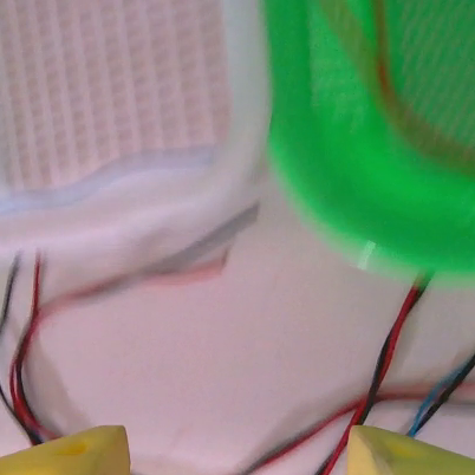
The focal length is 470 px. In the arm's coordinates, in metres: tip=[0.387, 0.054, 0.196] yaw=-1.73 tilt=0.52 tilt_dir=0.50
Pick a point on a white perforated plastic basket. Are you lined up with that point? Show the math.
White perforated plastic basket: at (25, 124)
Where the gripper would land: (340, 327)
Gap right in the image ≈ -0.205 m
Gap up in the image ≈ 0.126 m
Image right, in the arm's axes = (cos(yaw), sin(yaw)) = (cos(-1.73), sin(-1.73)) = (-0.159, -0.987)
Image up, in the arm's axes = (-sin(yaw), cos(yaw)) = (0.987, -0.159)
Move = gap right × image right + gap up × image up = -0.205 × (-0.159, -0.987) + 0.126 × (0.987, -0.159) = (0.157, 0.182) m
New position = tip + move = (0.387, 0.054) + (0.157, 0.182) = (0.544, 0.236) m
Length of the move = √(0.157² + 0.182²) = 0.240 m
Lined up (within 0.02 m)? 0.240 ≥ 0.02, so no
